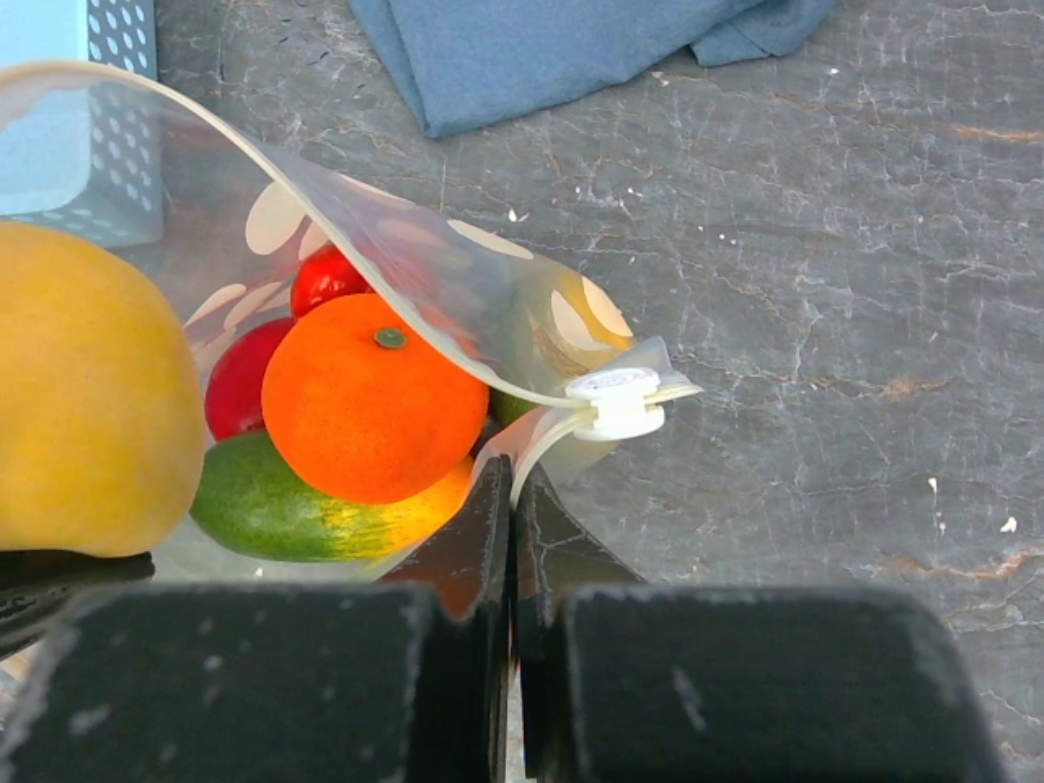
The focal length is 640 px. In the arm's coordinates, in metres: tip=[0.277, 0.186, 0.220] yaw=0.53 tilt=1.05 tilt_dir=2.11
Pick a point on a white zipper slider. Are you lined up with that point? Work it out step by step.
White zipper slider: at (623, 400)
Where the gripper would land, going straight down: (517, 484)
Gap right in the image ≈ 0.018 m
Gap up in the image ≈ 0.008 m
Image right, in the arm's axes = (cos(yaw), sin(yaw)) = (cos(0.53), sin(0.53)) = (0.863, 0.506)
Image up, in the arm's axes = (-sin(yaw), cos(yaw)) = (-0.506, 0.863)
Move = gap right * image right + gap up * image up = 0.018 * (0.863, 0.506) + 0.008 * (-0.506, 0.863) = (0.011, 0.016) m
New position = tip + move = (0.277, 0.186) + (0.011, 0.016) = (0.288, 0.202) m
Distance to move = sqrt(0.011^2 + 0.016^2) = 0.019 m
Lined up (within 0.02 m)? 0.019 < 0.02, so yes
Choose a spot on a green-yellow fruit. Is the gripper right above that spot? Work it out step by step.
Green-yellow fruit: at (269, 508)
Where the gripper would land, going straight down: (517, 484)
Gap right in the image ≈ -0.092 m
Gap up in the image ≈ -0.012 m
Image right, in the arm's axes = (cos(yaw), sin(yaw)) = (cos(0.53), sin(0.53)) = (0.863, 0.506)
Image up, in the arm's axes = (-sin(yaw), cos(yaw)) = (-0.506, 0.863)
Move = gap right * image right + gap up * image up = -0.092 * (0.863, 0.506) + (-0.012) * (-0.506, 0.863) = (-0.073, -0.057) m
New position = tip + move = (0.277, 0.186) + (-0.073, -0.057) = (0.204, 0.129) m
Distance to move = sqrt((-0.073)^2 + (-0.057)^2) = 0.093 m
Lined up (within 0.02 m)? 0.093 >= 0.02, so no
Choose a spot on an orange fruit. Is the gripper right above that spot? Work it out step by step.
Orange fruit: at (367, 400)
Where the gripper would land, going straight down: (517, 484)
Gap right in the image ≈ -0.046 m
Gap up in the image ≈ 0.022 m
Image right, in the arm's axes = (cos(yaw), sin(yaw)) = (cos(0.53), sin(0.53)) = (0.863, 0.506)
Image up, in the arm's axes = (-sin(yaw), cos(yaw)) = (-0.506, 0.863)
Move = gap right * image right + gap up * image up = -0.046 * (0.863, 0.506) + 0.022 * (-0.506, 0.863) = (-0.051, -0.004) m
New position = tip + move = (0.277, 0.186) + (-0.051, -0.004) = (0.226, 0.182) m
Distance to move = sqrt((-0.051)^2 + (-0.004)^2) = 0.051 m
Lined up (within 0.02 m)? 0.051 >= 0.02, so no
